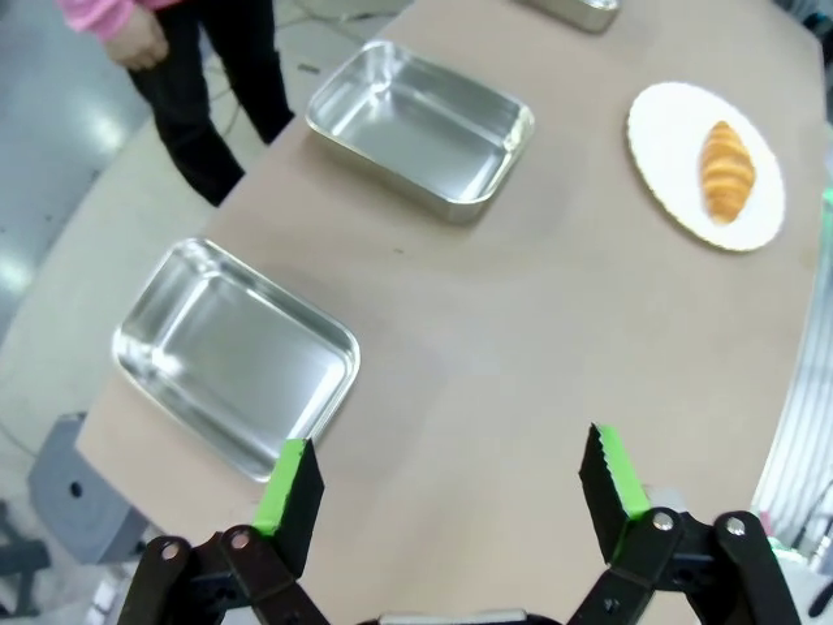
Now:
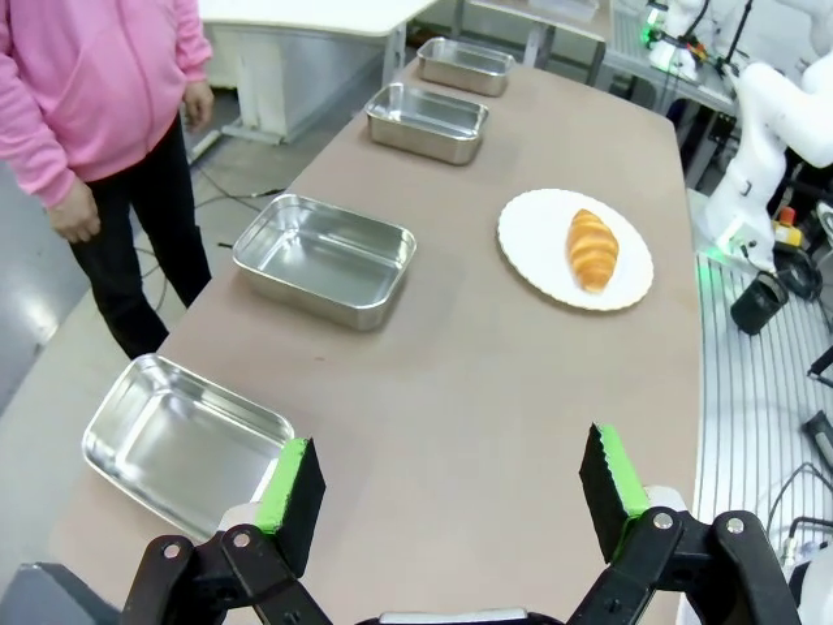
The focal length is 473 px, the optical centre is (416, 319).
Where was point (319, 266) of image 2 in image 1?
[411, 130]
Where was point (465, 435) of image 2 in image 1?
[551, 370]
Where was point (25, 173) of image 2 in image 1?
[74, 10]
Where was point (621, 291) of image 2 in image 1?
[747, 229]
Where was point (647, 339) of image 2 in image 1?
[762, 294]
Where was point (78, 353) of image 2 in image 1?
[140, 177]
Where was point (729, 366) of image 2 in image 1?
[821, 330]
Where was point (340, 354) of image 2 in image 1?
[424, 247]
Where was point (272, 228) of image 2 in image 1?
[358, 81]
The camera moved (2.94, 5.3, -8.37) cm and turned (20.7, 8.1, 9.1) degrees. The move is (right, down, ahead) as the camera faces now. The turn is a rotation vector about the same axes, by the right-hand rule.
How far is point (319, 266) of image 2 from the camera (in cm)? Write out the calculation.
Same point in image 1: (411, 130)
Lens distortion: too large to triangulate
Estimated depth: about 55.4 cm
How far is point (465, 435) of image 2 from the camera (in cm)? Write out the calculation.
Same point in image 1: (551, 370)
Lens distortion: small
Without the rotation = (551, 370) rotated by (-20.7, -8.1, -9.1) degrees = (512, 533)
Shift in y = 533 - 435 = 98 px
Pixels from centre = 533 - 319 = 214 px
Depth = (focal length * move down - pixels from centre * move ahead) / shift = (473 * 5.3 - 214 * (-8.37)) / 98 = (2506.9 - (-1791.18)) / 98 = 4298.08 / 98 = 43.9 cm
